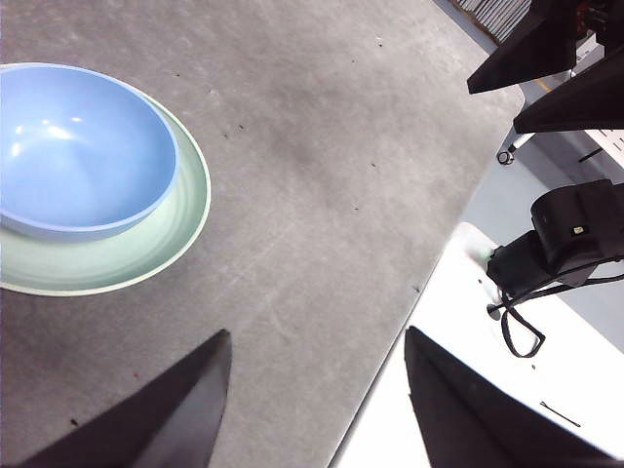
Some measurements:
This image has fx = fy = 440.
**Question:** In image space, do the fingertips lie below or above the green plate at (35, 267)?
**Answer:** below

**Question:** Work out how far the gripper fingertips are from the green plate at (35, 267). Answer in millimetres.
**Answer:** 244 millimetres

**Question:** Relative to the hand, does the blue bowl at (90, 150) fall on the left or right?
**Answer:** left

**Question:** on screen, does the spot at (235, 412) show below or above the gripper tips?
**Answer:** below

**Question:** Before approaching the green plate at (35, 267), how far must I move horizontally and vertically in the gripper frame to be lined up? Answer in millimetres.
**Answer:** 183 millimetres left; 49 millimetres down

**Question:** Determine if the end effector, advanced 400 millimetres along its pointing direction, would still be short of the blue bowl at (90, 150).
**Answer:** no

